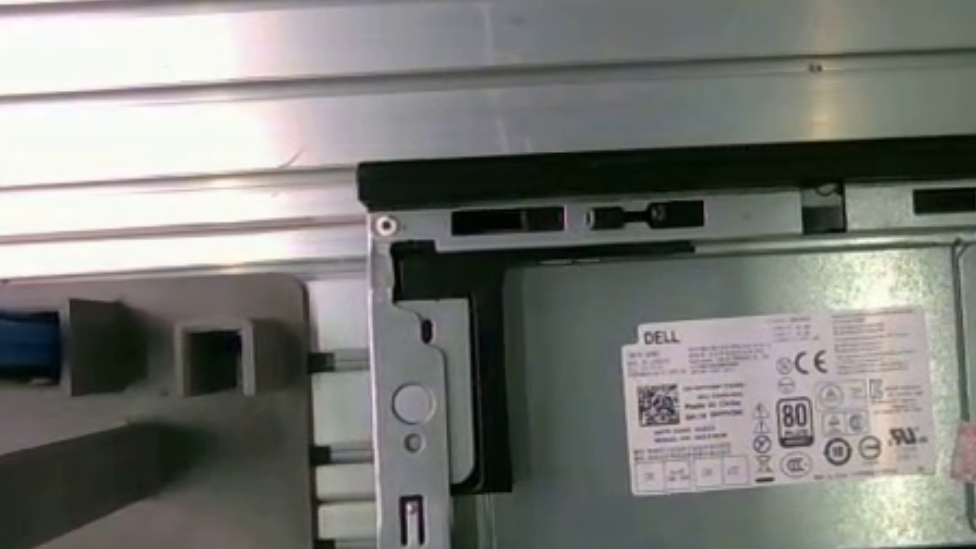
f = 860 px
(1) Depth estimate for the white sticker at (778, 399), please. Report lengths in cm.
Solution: 21.4 cm
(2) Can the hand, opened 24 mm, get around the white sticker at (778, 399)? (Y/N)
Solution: N
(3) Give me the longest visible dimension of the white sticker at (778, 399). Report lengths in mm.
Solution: 77 mm
